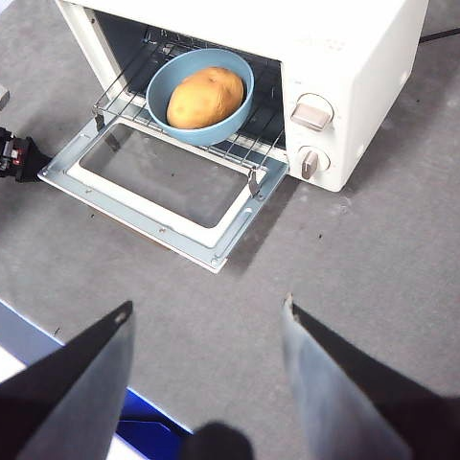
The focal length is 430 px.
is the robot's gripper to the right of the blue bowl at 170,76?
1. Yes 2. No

1

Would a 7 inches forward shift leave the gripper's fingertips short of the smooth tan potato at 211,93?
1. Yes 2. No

1

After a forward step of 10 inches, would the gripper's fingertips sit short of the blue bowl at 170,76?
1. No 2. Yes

2

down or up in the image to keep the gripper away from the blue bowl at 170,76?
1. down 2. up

1

